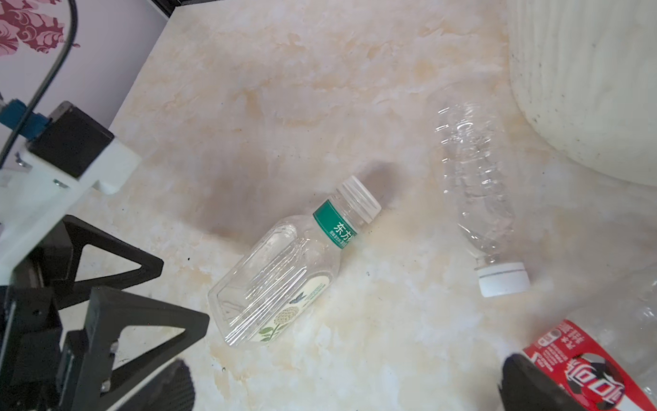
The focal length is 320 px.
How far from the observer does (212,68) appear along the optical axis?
0.507 m

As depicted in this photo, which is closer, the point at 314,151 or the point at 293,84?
the point at 314,151

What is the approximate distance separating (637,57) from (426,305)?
19.3 centimetres

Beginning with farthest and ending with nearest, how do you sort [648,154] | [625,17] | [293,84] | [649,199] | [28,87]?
[28,87] → [293,84] → [649,199] → [648,154] → [625,17]

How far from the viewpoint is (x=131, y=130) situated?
1.795 feet

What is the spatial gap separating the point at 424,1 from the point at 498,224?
26.4 cm

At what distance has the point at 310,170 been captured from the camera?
0.353 meters

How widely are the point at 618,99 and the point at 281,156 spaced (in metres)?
0.304

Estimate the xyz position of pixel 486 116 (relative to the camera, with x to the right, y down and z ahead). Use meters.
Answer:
(0.145, -0.077, 0.281)

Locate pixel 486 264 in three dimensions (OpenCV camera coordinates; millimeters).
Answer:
(122, 42, 241)

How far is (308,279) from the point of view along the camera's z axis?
251 millimetres

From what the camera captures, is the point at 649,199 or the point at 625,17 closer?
the point at 625,17

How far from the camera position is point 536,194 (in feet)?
0.799

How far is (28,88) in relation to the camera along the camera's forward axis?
0.543m

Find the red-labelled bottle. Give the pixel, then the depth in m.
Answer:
(594, 386), 0.151 m

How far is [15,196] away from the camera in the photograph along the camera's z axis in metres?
0.186

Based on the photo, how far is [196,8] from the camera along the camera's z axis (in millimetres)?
598

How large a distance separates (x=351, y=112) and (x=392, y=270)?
0.564ft
